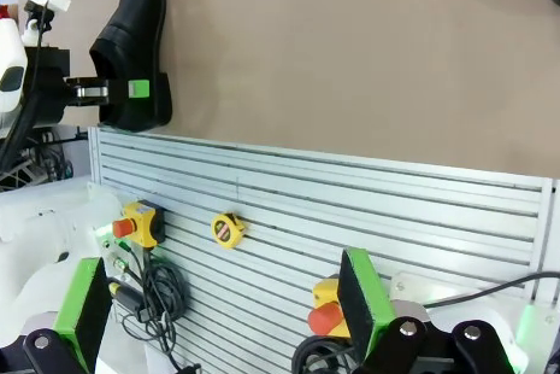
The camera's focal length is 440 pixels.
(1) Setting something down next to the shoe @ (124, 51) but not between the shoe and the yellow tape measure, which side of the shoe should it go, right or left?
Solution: Left
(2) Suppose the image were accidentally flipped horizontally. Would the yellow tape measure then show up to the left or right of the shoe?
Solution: Left
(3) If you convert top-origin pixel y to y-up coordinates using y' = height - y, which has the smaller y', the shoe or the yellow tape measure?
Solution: The yellow tape measure
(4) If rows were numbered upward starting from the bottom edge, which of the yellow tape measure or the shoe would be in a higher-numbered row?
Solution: The shoe
